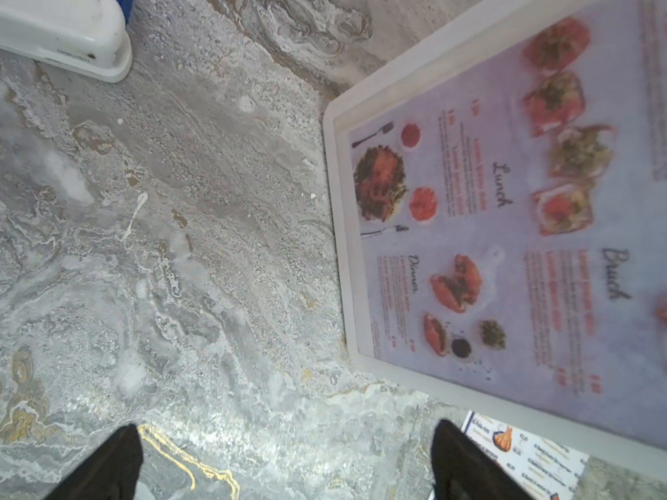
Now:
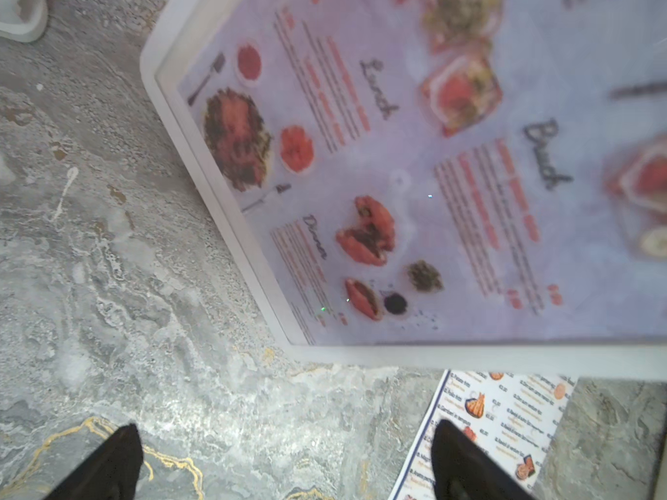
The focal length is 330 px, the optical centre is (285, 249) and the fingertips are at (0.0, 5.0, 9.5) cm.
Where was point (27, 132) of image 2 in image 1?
[106, 160]
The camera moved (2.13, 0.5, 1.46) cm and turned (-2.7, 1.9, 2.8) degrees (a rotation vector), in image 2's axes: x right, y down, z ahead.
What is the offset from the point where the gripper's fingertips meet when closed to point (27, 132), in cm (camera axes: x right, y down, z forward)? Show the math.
Match in image 1: (106, 160)
Lens distortion: small
Without the rotation = (106, 160) rotated by (2.7, -1.9, -2.8) degrees = (84, 151)
Disparity in x = 84 − 27 = 57 px
Pixels from centre = 84 − 285 = -201 px
Depth = (focal length × move right − pixels from centre × move ahead) ÷ disparity = (330 × 2.13 − (-201) × 1.46) ÷ 57 = (702.9 − (-293.46)) ÷ 57 = 996.36 ÷ 57 = 17.5 cm
Right of the camera ≈ -13.7 cm
Down from the camera ≈ -5.9 cm
From the fingertips = (right, down, depth) − fingertips = (-13.7, -5.9, 17.5) − (0.0, 5.0, 9.5) = (-13.7, -10.9, 8.0) cm
Between the fingers? no
